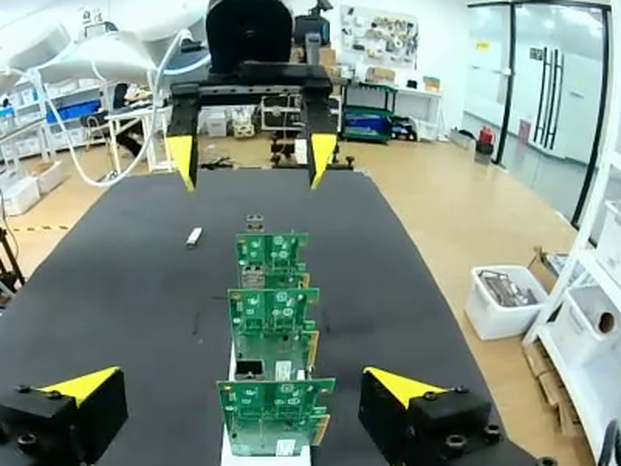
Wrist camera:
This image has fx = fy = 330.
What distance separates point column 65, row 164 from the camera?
That's 330.3 cm.

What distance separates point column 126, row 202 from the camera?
That's 67.3 cm.

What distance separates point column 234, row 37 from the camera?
That's 22.4 cm.

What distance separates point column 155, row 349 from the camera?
That's 33.5 cm.

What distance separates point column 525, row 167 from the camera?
That's 345.6 cm.

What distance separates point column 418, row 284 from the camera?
That's 46.6 cm.

